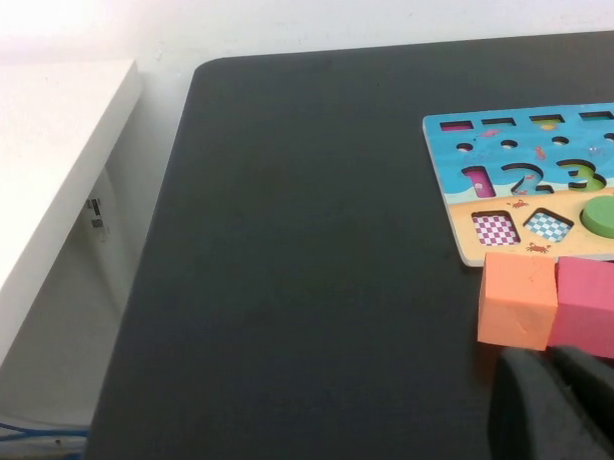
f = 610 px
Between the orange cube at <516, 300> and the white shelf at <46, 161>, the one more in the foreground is the orange cube.
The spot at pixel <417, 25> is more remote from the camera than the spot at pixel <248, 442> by 33 cm.
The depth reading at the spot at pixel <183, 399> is 31 cm.
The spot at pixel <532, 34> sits 63 cm from the camera.
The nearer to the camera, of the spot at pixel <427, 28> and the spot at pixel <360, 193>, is the spot at pixel <360, 193>.
